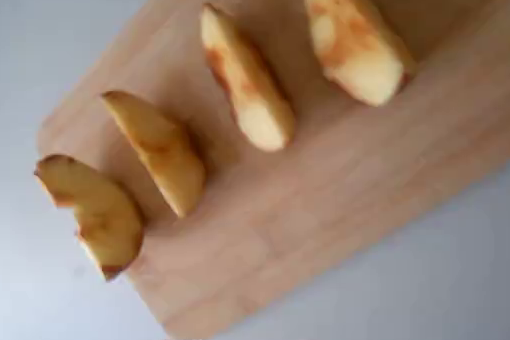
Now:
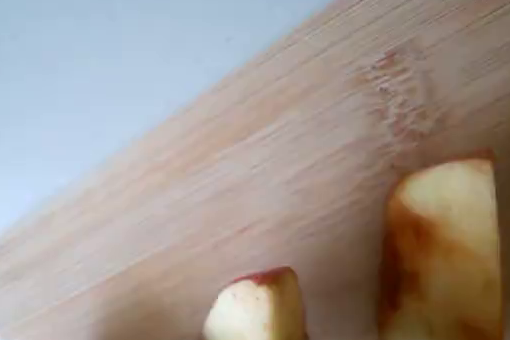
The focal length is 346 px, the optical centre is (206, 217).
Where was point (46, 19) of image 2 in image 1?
[56, 25]
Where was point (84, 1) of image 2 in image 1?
[75, 11]
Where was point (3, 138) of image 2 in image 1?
[37, 100]
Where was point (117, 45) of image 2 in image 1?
[94, 32]
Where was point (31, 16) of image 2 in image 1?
[48, 25]
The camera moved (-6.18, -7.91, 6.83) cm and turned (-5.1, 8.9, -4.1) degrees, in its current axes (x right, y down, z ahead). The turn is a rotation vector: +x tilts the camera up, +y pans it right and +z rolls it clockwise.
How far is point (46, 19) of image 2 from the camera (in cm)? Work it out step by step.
Match in image 1: (56, 25)
Lens distortion: small
With the camera's turn undone = (56, 25) rotated by (5.1, -8.9, 4.1) degrees = (-7, -51)
Disparity in y = -51 - 19 = -70 px
Pixels from centre = -51 - 217 = -268 px
Depth = (focal length * move down - pixels from centre * move ahead) / disparity = (346 * (-7.91) - (-268) * 6.83) / (-70) = (-2736.86 - (-1830.44)) / (-70) = -906.42 / (-70) = 12.9 cm
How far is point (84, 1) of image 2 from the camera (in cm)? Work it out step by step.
Match in image 1: (75, 11)
Lens distortion: small
With the camera's turn undone = (75, 11) rotated by (5.1, -8.9, 4.1) degrees = (17, -64)
Disparity in x = 17 - 84 = -67 px
Pixels from centre = 17 - 206 = -189 px
Depth = (focal length * move right - pixels from centre * move ahead) / disparity = (346 * (-6.18) - (-189) * 6.83) / (-67) = (-2138.28 - (-1290.87)) / (-67) = -847.41 / (-67) = 12.6 cm
